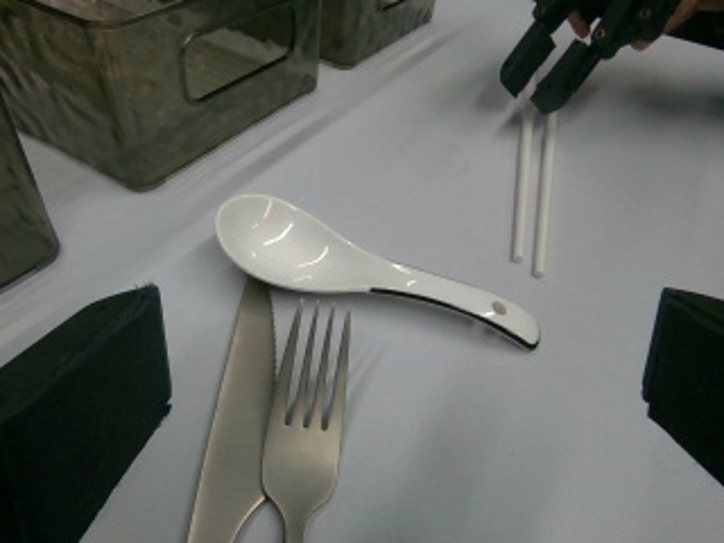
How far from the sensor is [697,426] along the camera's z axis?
74 millimetres

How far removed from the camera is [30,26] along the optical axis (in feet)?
0.643

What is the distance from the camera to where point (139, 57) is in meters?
0.195

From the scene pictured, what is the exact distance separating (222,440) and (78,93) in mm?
159

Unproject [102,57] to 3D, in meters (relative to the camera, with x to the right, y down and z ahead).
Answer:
(-0.100, -0.082, 0.188)

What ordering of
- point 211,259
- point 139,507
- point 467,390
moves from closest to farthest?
point 139,507, point 467,390, point 211,259

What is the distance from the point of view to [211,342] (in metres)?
0.179

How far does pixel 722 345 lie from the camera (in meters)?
0.070

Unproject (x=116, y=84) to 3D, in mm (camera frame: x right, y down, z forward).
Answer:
(-99, -75, 196)

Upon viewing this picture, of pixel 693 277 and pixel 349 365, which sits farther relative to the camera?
pixel 693 277

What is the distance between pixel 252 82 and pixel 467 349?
178 mm

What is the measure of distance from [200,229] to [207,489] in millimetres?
116

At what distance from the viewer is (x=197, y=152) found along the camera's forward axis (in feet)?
0.820

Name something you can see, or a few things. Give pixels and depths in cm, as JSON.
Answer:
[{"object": "white ceramic spoon", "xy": [315, 252], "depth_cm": 21.0}, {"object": "steel fork", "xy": [306, 408], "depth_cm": 16.5}]

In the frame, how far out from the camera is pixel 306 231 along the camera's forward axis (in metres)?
0.211

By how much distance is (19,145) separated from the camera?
6.63 inches

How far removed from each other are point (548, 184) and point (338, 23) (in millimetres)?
175

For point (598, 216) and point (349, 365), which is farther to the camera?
point (598, 216)
